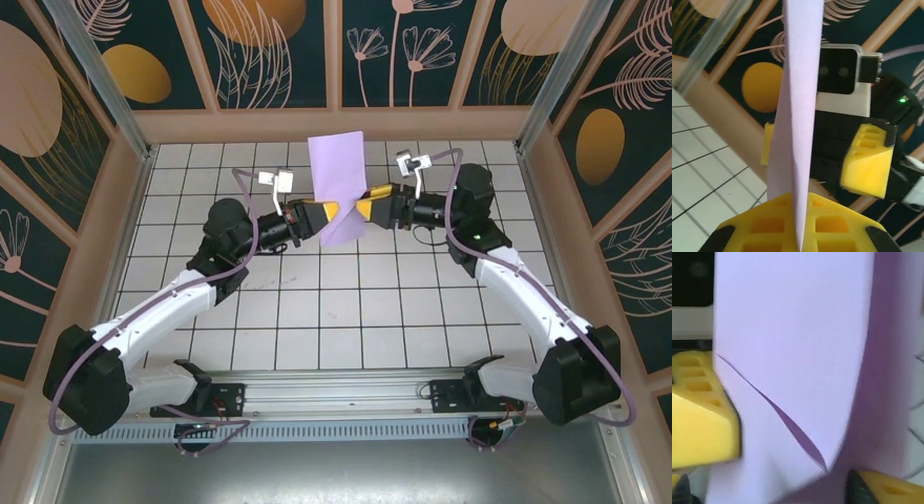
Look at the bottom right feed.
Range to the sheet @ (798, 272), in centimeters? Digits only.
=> 8.6
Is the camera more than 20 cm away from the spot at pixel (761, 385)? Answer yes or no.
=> no
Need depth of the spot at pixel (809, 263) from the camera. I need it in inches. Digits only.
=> 3.2
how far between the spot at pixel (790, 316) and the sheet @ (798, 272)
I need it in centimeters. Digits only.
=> 1.1
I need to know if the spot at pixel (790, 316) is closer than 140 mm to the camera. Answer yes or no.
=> yes
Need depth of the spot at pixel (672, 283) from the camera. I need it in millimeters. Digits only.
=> 178
